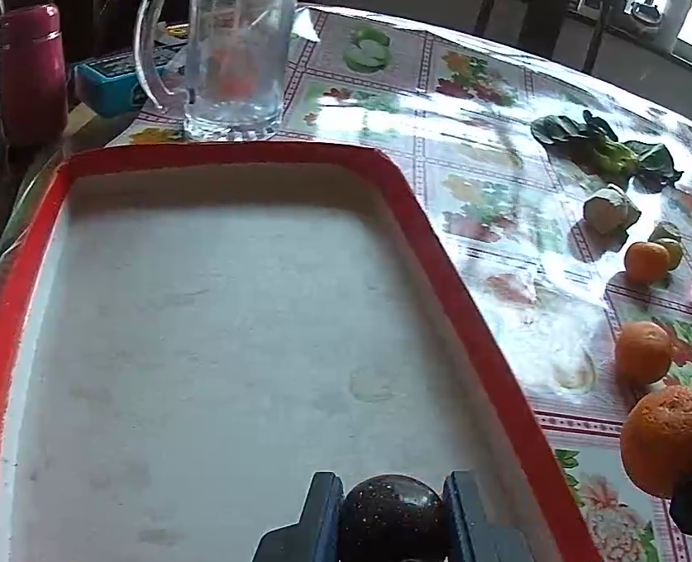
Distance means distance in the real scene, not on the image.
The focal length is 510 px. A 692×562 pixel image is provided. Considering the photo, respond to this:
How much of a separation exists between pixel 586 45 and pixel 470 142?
134.0 cm

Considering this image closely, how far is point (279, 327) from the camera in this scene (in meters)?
0.235

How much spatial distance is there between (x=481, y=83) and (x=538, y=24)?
1.122 m

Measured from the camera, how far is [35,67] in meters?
0.375

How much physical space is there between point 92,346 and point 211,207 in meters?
0.121

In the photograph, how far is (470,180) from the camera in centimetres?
38.8

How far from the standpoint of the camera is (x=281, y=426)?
0.193m

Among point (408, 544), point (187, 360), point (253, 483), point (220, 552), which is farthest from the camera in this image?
point (187, 360)

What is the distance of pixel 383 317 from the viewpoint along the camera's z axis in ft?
0.820

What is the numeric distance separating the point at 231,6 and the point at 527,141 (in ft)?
1.011

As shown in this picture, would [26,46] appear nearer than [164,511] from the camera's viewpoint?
No

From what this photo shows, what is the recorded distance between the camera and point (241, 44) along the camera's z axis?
0.336 meters

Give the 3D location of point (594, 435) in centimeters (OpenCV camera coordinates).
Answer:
(11.7, 7.0, 21.1)

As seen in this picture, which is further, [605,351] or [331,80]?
[331,80]

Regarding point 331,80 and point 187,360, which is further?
point 331,80

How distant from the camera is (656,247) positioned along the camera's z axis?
30.9 centimetres

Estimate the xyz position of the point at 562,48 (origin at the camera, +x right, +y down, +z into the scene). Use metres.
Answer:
(0.675, -0.784, 1.431)

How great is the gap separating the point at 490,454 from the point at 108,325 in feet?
0.592

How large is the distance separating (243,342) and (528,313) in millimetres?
157

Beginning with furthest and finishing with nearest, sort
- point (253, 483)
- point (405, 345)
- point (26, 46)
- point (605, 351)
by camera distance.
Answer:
point (26, 46)
point (605, 351)
point (405, 345)
point (253, 483)

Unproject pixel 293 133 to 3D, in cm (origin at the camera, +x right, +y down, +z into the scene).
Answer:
(-4.4, -12.2, 40.8)

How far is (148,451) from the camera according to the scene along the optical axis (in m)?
0.175

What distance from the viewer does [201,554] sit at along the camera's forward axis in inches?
5.81
